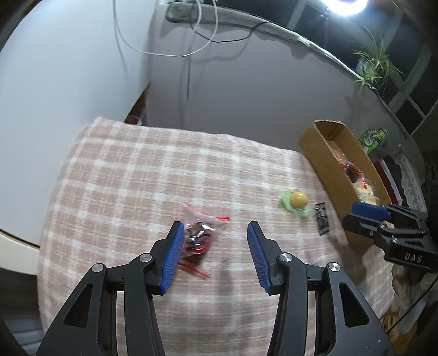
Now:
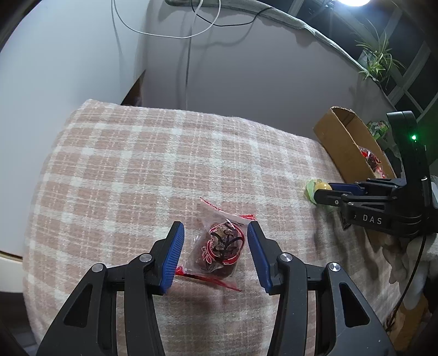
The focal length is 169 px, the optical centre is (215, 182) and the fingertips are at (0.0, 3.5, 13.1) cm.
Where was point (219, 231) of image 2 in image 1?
[192, 227]
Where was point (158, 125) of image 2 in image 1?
[156, 143]
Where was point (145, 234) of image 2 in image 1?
[143, 228]
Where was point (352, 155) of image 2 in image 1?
[331, 166]
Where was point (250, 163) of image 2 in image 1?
[230, 175]
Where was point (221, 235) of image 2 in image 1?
[194, 232]
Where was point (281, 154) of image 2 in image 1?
[260, 167]
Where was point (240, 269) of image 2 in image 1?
[213, 261]
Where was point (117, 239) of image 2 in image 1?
[121, 231]
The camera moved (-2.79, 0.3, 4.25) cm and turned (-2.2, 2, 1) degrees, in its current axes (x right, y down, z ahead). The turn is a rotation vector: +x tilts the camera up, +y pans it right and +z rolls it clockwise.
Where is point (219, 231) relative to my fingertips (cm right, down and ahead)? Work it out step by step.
Match in image 1: (192, 227)
Lens distortion: small
With the camera's turn undone = (192, 227) rotated by (2.2, -2, -1) degrees = (187, 221)
Parallax in x = 187 − 219 = -32 px
Pixels from centre = 187 − 215 = -28 px
Depth = (focal length × move right − pixels from centre × move ahead) ÷ parallax = (169 × (-2.79) − (-28) × 4.25) ÷ (-32) = (-471.51 − (-119)) ÷ (-32) = -352.51 ÷ (-32) = 11.0 cm
Right of the camera = (x − centre x) × depth ÷ focal length = (219 − 215) × 11.0 ÷ 169 = 0.3 cm
Down from the camera = (y − centre y) × depth ÷ focal length = (231 − 182) × 11.0 ÷ 169 = 3.2 cm
From the fingertips = (right, down, depth) − fingertips = (0.3, 3.2, 11.0) − (0.0, 3.5, 13.1) = (0.3, -0.3, -2.1) cm
Between the fingers? yes
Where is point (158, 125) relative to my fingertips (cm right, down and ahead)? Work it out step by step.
Match in image 1: (156, 143)
Lens distortion: too large to triangulate
Depth ≈ 18.4 cm
Right of the camera ≈ -6.8 cm
Down from the camera ≈ -6.7 cm
From the fingertips = (right, down, depth) − fingertips = (-6.8, -6.7, 18.4) − (0.0, 3.5, 13.1) = (-6.8, -10.2, 5.3) cm
Between the fingers? no
